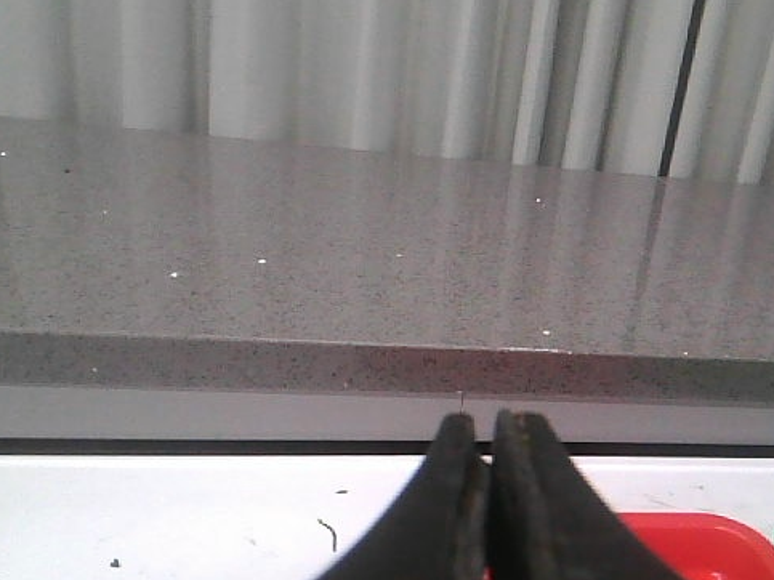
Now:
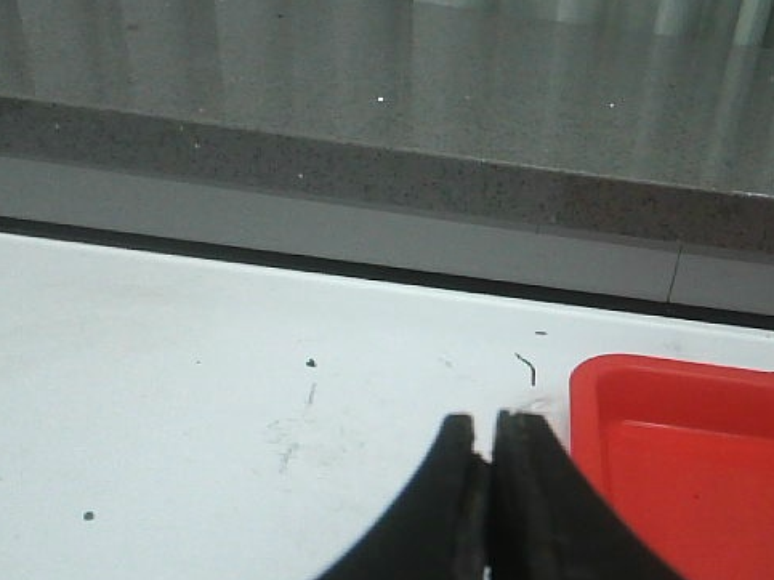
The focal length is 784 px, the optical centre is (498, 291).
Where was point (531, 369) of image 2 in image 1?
[332, 534]
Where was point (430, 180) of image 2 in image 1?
[226, 362]
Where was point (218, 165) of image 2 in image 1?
[8, 367]
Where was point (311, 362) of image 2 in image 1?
[115, 563]
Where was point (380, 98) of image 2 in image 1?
[174, 273]
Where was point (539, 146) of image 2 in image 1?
[329, 316]
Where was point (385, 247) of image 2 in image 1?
[187, 424]
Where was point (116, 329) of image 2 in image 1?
out of view
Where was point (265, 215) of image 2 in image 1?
[60, 408]
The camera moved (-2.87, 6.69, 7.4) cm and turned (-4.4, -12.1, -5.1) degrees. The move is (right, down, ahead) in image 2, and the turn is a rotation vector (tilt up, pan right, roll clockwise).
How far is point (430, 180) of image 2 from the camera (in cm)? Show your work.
Same point in image 1: (226, 362)
Lens distortion: small
With the camera's turn undone = (226, 362) rotated by (4.4, 12.1, 5.1) degrees = (399, 283)
Parallax in y = 283 − 180 = 103 px
Pixels from centre = 283 − 291 = -8 px
Depth = (focal length × move down − pixels from centre × move ahead) ÷ parallax = (784 × 6.69 − (-8) × 7.4) ÷ 103 = (5244.96 − (-59.2)) ÷ 103 = 5304.16 ÷ 103 = 51.5 cm
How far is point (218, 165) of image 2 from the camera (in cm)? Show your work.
Same point in image 1: (8, 367)
Lens distortion: small
With the camera's turn undone = (8, 367) rotated by (4.4, 12.1, 5.1) degrees = (213, 269)
Parallax in y = 269 − 165 = 104 px
Pixels from centre = 269 − 291 = -22 px
Depth = (focal length × move down − pixels from centre × move ahead) ÷ parallax = (784 × 6.69 − (-22) × 7.4) ÷ 104 = (5244.96 − (-162.8)) ÷ 104 = 5407.76 ÷ 104 = 52.0 cm
